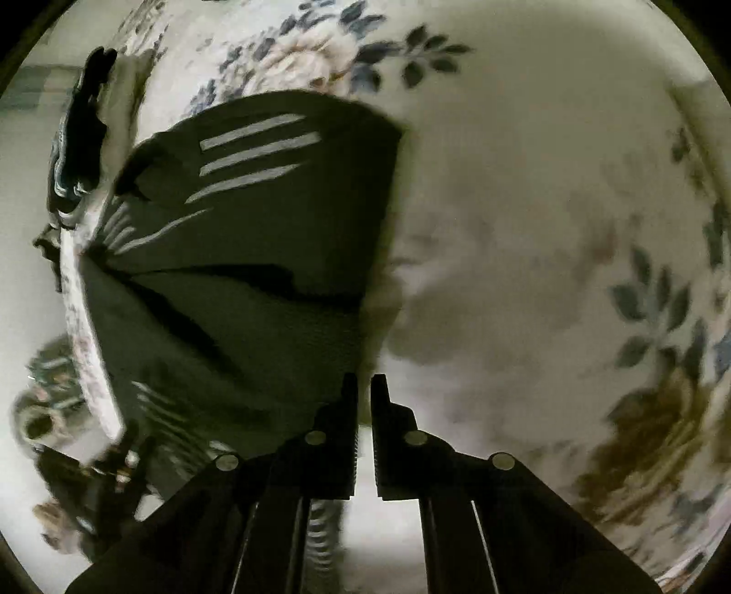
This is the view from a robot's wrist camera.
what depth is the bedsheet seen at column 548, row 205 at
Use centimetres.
11.6 cm

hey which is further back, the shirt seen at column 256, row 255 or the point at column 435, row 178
The shirt seen at column 256, row 255

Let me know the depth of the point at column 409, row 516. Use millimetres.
178 mm

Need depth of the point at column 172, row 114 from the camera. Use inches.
7.7 in

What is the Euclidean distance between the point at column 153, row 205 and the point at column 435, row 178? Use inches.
10.0 in

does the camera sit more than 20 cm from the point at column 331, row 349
No

